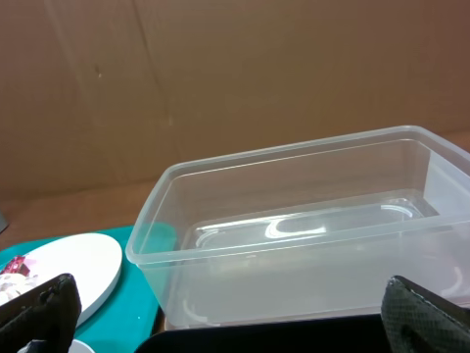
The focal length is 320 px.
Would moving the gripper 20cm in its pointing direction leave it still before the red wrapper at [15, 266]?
yes
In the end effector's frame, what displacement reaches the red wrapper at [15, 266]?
Shift 27.7cm left, 20.3cm down and 24.5cm forward.
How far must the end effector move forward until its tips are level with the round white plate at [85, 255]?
Roughly 28.0cm ahead of the tips.
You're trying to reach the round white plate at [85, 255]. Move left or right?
Left!
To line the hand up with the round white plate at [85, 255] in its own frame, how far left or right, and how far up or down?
You'd move 20.1cm left and 21.2cm down.
